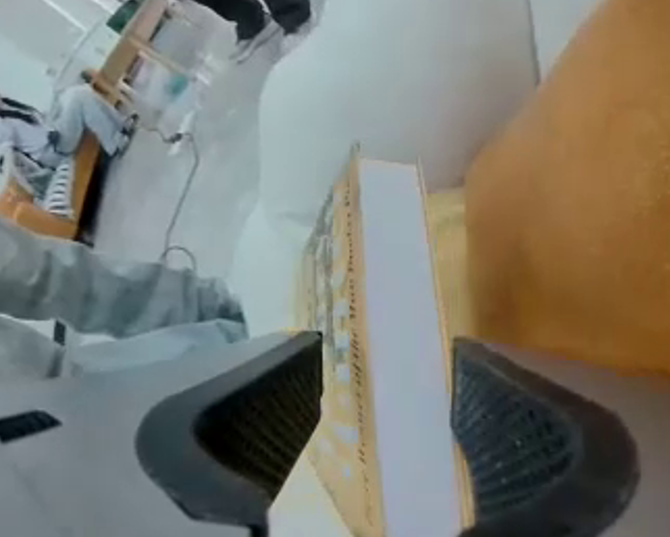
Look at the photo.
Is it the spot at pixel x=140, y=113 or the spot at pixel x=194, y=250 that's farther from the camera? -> spot at pixel x=140, y=113
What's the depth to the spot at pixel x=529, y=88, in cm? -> 19.0
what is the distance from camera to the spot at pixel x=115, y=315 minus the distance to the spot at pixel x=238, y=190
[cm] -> -35.7
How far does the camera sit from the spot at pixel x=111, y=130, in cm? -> 200.3
